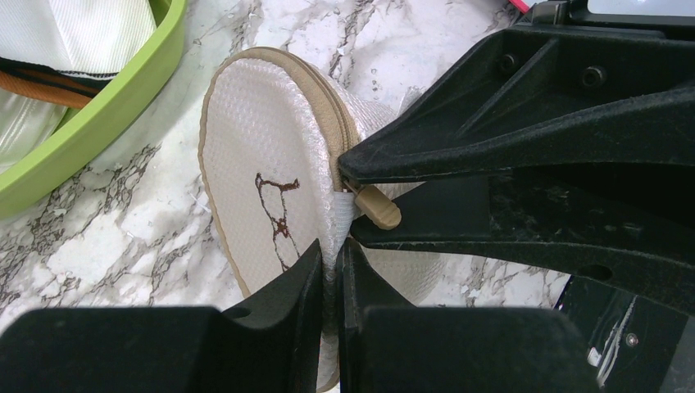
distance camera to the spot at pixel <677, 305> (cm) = 10.5
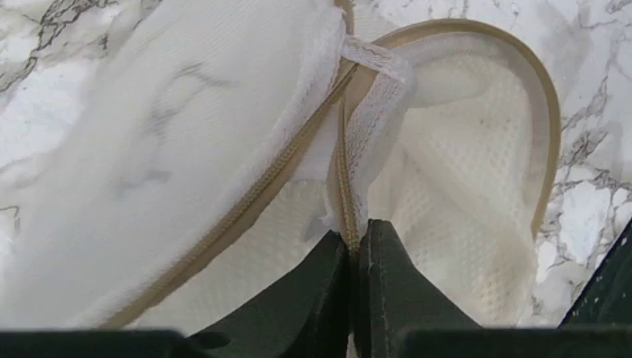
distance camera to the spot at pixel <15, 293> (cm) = 25.2
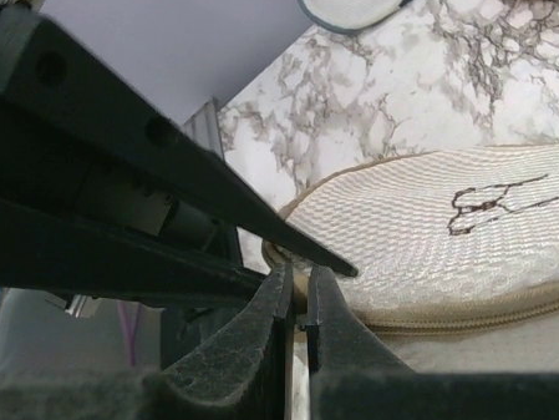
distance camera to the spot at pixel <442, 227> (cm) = 18.2
